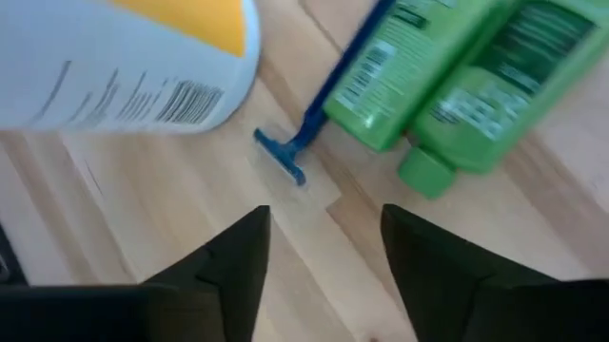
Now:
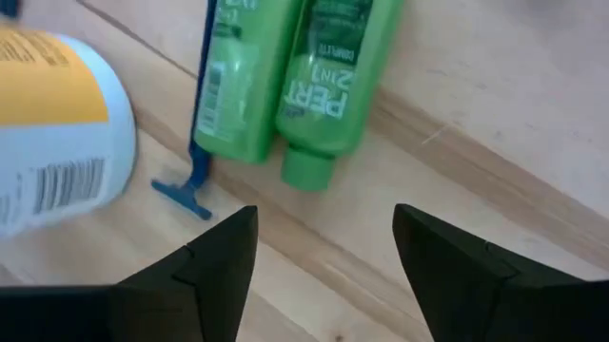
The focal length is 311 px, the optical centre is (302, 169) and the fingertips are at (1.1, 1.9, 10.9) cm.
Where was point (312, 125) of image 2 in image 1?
[460, 137]
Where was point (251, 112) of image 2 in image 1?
[400, 102]
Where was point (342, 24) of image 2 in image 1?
[539, 52]
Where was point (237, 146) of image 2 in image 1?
[371, 128]
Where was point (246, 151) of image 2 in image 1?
[377, 136]
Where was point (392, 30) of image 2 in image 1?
[579, 76]
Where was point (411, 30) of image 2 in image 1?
[587, 82]
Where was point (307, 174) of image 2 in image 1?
[428, 178]
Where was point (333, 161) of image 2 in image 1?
[453, 175]
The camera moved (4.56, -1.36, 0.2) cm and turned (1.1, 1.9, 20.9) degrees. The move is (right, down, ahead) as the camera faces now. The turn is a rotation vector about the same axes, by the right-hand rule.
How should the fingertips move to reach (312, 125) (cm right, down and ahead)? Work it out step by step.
Same point in image 1: (460, 137)
Lens distortion: small
Without the rotation = (460, 137) rotated by (-1.1, -1.9, -20.9) degrees = (427, 92)
Shift in x = 427 - 312 = 115 px
Pixels from centre = 427 - 302 = 125 px
Depth = (focal length * move right - pixels from centre * move ahead) / shift = (311 * 4.56 - 125 * 0.2) / 115 = (1418.16 - 25) / 115 = 1393.16 / 115 = 12.1 cm
Right of the camera = (x - centre x) * depth / focal length = (312 - 302) * 12.1 / 311 = 0.4 cm
Down from the camera = (y - centre y) * depth / focal length = (125 - 169) * 12.1 / 311 = -1.7 cm
Offset = (right, down, depth) - fingertips = (0.4, -1.7, 12.1) - (1.1, 1.9, 10.9) = (-0.7, -3.6, 1.2) cm
Between the fingers? no
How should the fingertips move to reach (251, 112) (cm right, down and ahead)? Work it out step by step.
Same point in image 1: (400, 102)
Lens distortion: small
Without the rotation = (400, 102) rotated by (-1.1, -1.9, -20.9) degrees = (360, 80)
Shift in x = 360 - 251 = 109 px
Pixels from centre = 360 - 302 = 58 px
Depth = (focal length * move right - pixels from centre * move ahead) / shift = (311 * 4.56 - 58 * 0.2) / 109 = (1418.16 - 11.6) / 109 = 1406.56 / 109 = 12.9 cm
Right of the camera = (x - centre x) * depth / focal length = (251 - 302) * 12.9 / 311 = -2.1 cm
Down from the camera = (y - centre y) * depth / focal length = (112 - 169) * 12.9 / 311 = -2.4 cm
Offset = (right, down, depth) - fingertips = (-2.1, -2.4, 12.9) - (1.1, 1.9, 10.9) = (-3.2, -4.3, 2.0) cm
Between the fingers? no
